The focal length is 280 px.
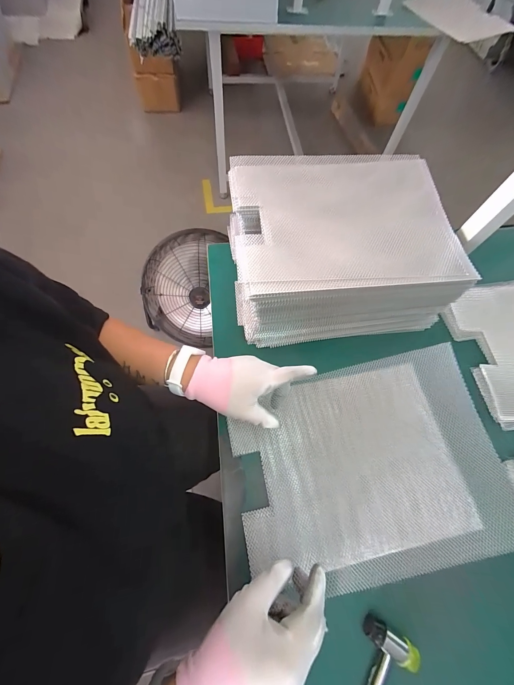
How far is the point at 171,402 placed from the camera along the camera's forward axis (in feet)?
1.78

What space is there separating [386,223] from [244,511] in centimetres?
50.6

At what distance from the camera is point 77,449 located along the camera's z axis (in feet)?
0.73

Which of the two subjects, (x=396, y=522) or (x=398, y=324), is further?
(x=398, y=324)

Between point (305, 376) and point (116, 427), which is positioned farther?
point (305, 376)

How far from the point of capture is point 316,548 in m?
0.36

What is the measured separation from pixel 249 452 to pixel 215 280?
0.33m

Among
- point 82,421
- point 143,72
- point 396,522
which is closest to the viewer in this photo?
point 82,421

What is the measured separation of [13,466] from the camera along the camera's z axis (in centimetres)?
18.5

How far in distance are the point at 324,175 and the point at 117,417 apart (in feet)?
1.60

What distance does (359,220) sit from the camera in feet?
1.58

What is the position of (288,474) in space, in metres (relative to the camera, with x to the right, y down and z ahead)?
(0.047, 0.197, 0.417)

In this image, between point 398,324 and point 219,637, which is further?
point 398,324

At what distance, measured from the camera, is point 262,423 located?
14.58 inches

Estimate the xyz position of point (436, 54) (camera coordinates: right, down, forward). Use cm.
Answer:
(69.4, -111.3, 108.0)

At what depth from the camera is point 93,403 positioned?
25.0 cm

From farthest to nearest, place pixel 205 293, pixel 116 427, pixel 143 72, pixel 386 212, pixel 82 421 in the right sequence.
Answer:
pixel 143 72 > pixel 205 293 > pixel 386 212 > pixel 116 427 > pixel 82 421

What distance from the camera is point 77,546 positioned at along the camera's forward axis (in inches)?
8.24

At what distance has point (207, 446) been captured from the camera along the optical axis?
55.4cm

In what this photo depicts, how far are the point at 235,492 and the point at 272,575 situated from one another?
0.12 meters

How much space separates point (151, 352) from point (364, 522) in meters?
0.37

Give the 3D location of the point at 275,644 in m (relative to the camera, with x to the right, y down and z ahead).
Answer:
(0.017, 0.271, 0.250)

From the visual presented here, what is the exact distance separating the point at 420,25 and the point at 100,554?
64.93 inches
